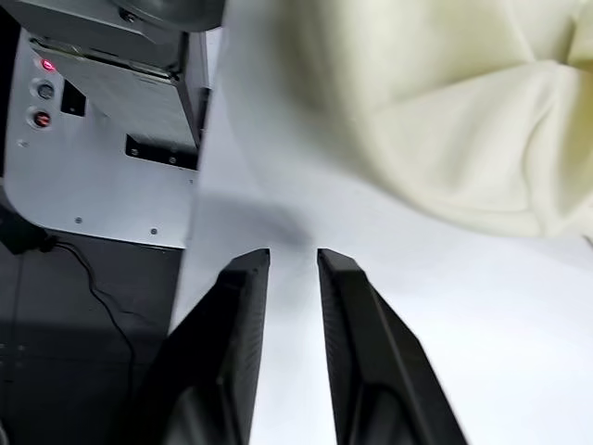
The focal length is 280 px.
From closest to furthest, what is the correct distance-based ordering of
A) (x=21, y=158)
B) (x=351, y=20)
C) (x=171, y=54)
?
(x=351, y=20) → (x=171, y=54) → (x=21, y=158)

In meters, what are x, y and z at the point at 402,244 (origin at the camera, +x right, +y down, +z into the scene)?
(0.045, 0.002, 0.118)

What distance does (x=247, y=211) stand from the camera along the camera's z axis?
0.113 m

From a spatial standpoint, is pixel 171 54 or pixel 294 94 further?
pixel 171 54

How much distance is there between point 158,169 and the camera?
555 mm

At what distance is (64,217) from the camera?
0.529 m

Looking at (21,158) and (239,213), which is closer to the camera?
(239,213)

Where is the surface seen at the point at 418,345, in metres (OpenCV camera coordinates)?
(0.027, 0.023, 0.061)

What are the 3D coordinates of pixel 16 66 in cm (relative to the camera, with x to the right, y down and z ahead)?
(-50.0, -30.9, 48.7)

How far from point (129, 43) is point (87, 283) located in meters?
0.779

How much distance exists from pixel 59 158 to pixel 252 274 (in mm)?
636

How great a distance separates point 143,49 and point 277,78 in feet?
0.478

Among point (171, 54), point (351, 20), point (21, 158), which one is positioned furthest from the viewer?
point (21, 158)

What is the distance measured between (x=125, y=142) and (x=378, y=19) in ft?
1.845

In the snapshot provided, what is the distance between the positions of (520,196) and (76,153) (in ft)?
2.165

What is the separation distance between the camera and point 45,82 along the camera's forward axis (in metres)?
0.504

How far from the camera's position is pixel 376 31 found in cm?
11.1

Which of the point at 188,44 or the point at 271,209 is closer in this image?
the point at 271,209

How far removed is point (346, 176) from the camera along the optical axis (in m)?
0.114

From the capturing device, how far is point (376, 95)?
111mm

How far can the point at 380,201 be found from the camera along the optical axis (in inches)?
4.60

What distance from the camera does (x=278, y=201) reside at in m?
0.117

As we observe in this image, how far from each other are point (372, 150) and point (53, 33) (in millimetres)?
243
